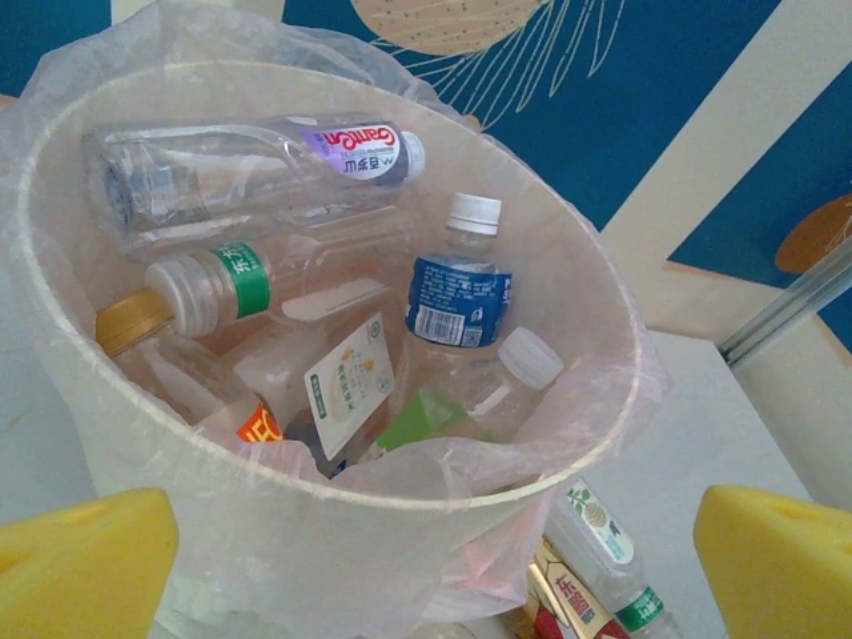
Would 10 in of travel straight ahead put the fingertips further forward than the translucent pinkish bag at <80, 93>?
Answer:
yes
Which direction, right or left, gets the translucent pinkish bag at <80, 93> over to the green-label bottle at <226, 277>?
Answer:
right
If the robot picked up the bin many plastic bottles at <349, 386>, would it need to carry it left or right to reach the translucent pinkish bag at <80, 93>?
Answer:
left
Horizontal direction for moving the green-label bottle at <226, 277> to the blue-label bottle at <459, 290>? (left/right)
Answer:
right
